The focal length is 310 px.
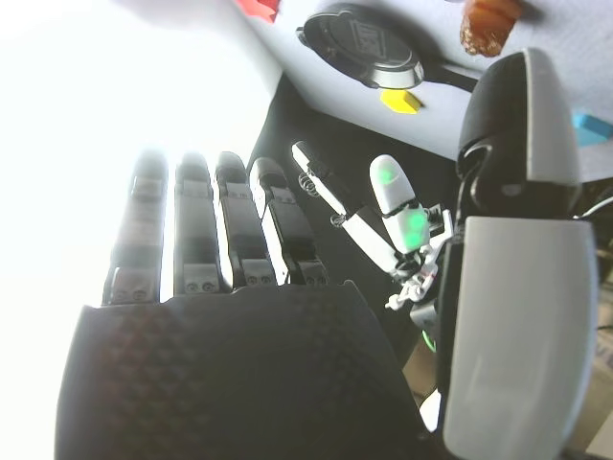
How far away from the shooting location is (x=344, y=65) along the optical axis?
464 mm
